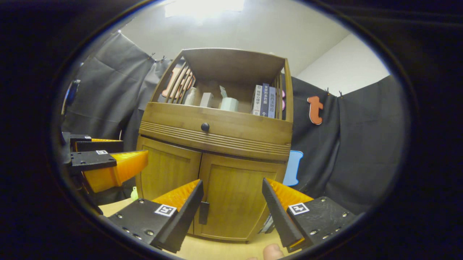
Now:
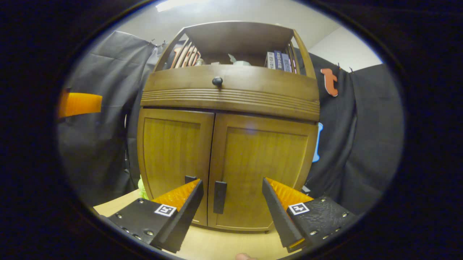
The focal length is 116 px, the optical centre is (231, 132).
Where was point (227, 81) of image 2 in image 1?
[213, 126]
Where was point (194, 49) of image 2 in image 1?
[190, 72]
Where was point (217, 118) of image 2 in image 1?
[203, 157]
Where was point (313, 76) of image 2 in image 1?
[291, 119]
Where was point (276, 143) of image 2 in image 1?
[249, 178]
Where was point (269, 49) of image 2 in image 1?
[259, 80]
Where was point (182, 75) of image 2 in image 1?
[176, 113]
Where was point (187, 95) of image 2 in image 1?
[180, 134]
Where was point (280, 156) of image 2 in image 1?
[252, 187]
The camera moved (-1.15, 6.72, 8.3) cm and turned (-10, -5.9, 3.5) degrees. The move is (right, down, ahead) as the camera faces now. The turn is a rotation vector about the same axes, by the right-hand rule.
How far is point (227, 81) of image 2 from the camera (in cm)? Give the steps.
Same point in image 1: (213, 126)
Lens distortion: too large to triangulate
Estimated depth ≈ 27.6 cm
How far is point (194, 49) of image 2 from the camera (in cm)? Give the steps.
Same point in image 1: (190, 72)
Lens distortion: too large to triangulate
Estimated depth ≈ 68.6 cm
